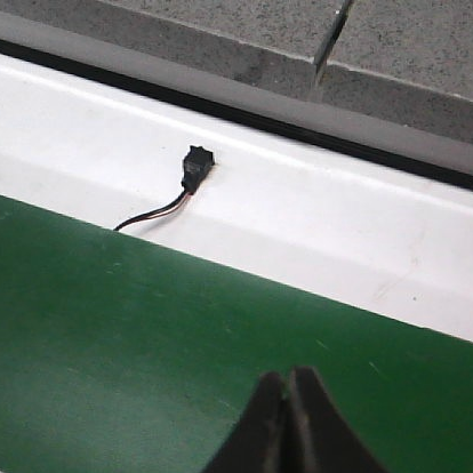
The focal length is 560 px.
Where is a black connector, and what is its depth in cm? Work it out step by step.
Pixel: (199, 162)
Endpoints: (184, 187), (205, 149)
Apparent size = sqrt((205 - 184)**2 + (187 - 149)**2) = 43 px
Physical size ~ 3.6 cm
Depth = focal length * physical size / apparent size = 560 * 3.6 / 43 = 46.9 cm
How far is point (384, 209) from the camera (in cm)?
44.9
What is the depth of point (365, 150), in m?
0.48
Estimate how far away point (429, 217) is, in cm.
44.6
